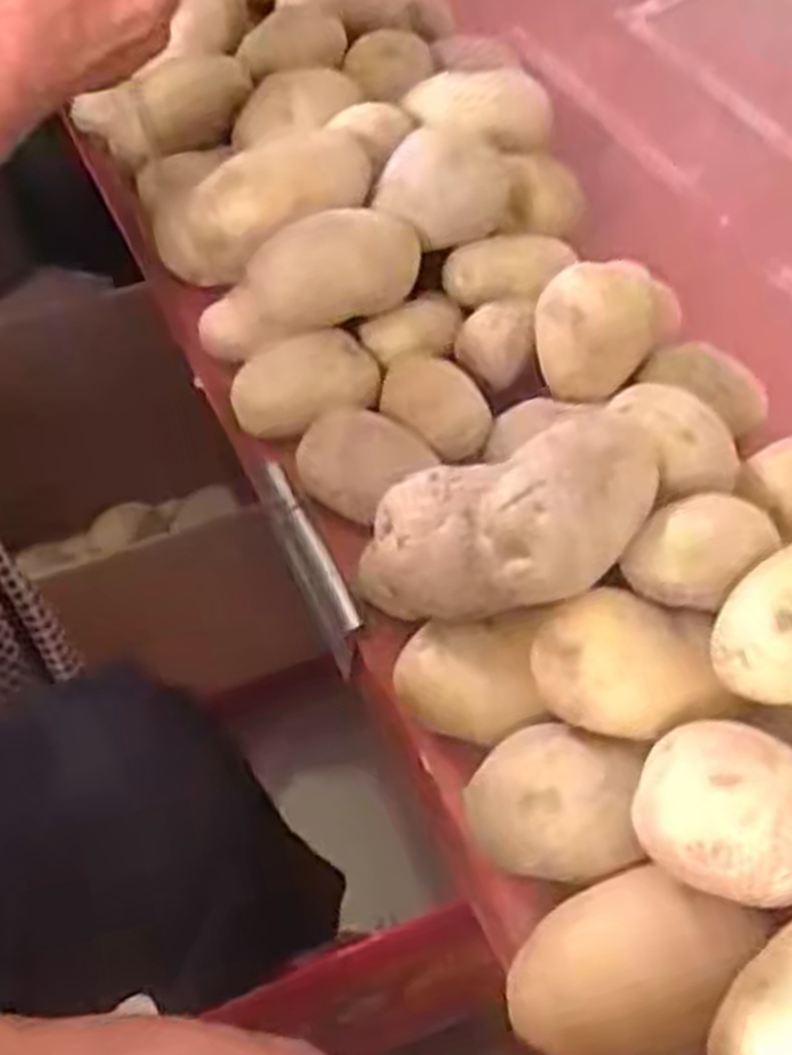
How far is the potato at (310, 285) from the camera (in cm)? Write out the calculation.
Edge pixels: (200, 323), (422, 249)
True size: about 11.5 cm
Size in the image = sqrt((422 - 200)^2 + (323 - 249)^2) = 234 px
Focal length: about 1030 px
Depth = focal length * true size / size in the image = 1030 * 11.5 / 234 = 50.6 cm
